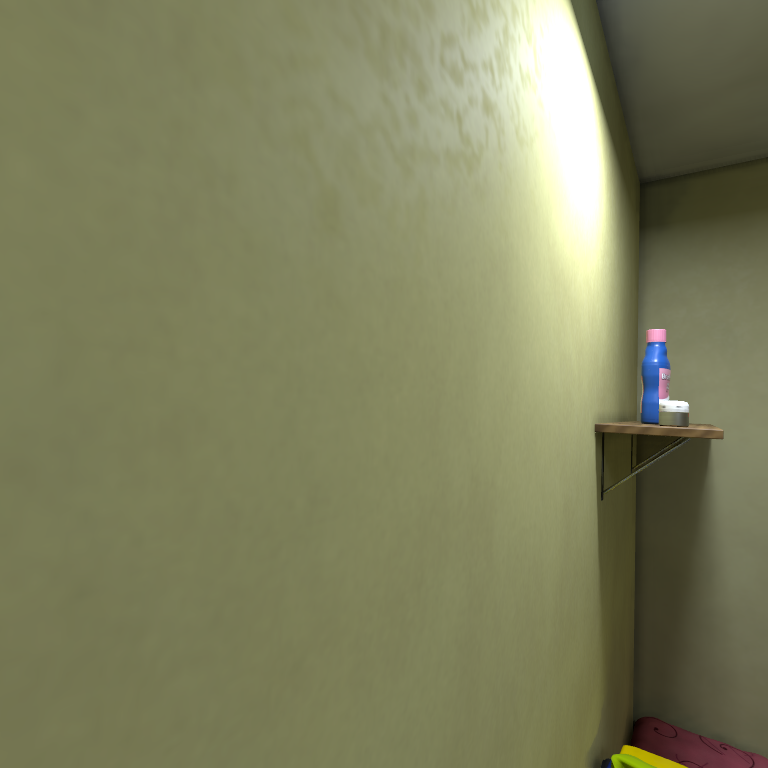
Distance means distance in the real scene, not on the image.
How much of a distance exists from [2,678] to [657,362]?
1411 millimetres

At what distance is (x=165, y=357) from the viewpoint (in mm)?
211

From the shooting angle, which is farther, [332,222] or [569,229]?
[569,229]

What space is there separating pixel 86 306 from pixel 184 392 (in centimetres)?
5.5

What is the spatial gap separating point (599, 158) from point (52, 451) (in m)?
1.309

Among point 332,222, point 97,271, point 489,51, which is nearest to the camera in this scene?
point 97,271

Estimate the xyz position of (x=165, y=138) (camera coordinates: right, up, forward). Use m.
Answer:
(-0.100, 0.112, 0.210)

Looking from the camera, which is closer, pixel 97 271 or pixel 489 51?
pixel 97 271

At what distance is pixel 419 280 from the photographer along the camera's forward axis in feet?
1.325

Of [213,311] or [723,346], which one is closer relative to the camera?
[213,311]

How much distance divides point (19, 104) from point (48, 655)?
203 millimetres

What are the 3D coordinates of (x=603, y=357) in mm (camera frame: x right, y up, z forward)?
(576, 70, 1208)

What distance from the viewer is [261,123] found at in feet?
0.842

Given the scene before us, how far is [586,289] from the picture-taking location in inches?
40.02

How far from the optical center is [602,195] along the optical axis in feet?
3.874

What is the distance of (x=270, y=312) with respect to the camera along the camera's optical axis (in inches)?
10.35

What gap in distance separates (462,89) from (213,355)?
0.414 meters

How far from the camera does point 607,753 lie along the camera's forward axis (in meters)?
1.303

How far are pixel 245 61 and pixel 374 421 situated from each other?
0.236 m

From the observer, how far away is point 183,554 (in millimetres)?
219

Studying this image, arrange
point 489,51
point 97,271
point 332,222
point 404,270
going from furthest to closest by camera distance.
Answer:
1. point 489,51
2. point 404,270
3. point 332,222
4. point 97,271

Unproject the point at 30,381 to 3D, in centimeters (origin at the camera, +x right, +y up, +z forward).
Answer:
(-12.9, 0.1, 16.8)

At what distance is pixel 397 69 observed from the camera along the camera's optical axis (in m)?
0.372
